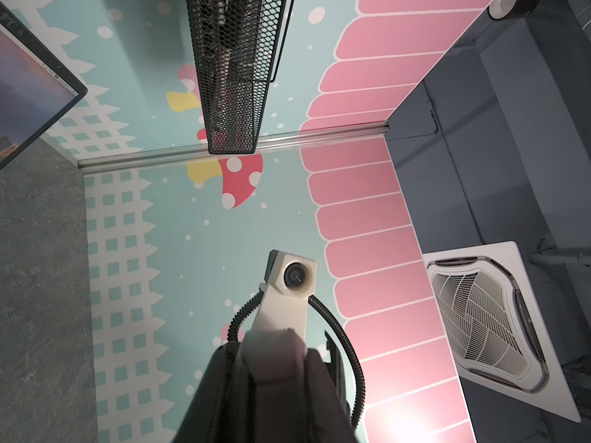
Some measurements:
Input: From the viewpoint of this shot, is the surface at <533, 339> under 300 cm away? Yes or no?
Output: Yes
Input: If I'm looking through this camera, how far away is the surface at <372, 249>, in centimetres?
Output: 88.0 cm
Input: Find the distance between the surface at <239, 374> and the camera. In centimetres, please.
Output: 7.7 cm
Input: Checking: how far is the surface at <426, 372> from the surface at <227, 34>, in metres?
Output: 0.915 m
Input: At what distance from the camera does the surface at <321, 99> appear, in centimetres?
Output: 74.8 cm
